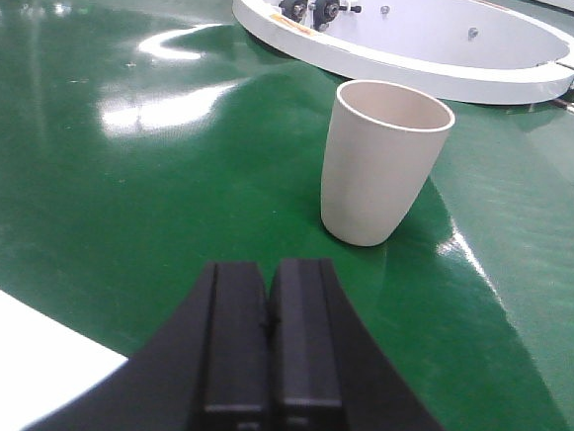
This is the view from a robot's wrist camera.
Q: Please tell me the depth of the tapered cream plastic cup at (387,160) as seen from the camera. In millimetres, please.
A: 298
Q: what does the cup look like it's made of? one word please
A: plastic
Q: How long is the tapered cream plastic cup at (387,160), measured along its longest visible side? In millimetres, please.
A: 119
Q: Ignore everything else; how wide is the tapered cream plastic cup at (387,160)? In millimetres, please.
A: 69
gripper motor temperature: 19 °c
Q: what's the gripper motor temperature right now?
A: the gripper motor is at 19 °c.
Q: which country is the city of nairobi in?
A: nairobi is in kenya.
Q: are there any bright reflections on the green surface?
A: yes, there are shiny white glare spots on it, mostly toward the upper left.
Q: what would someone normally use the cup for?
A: it's normally used for holding drinks.
